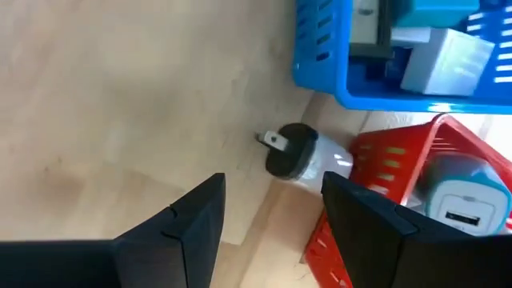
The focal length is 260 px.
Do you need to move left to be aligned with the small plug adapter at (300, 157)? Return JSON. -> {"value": false}
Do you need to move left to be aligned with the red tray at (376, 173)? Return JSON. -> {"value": false}
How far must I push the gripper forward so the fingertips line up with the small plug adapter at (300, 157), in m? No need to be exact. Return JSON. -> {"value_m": 0.02}
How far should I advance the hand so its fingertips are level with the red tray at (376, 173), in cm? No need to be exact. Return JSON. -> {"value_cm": 3}
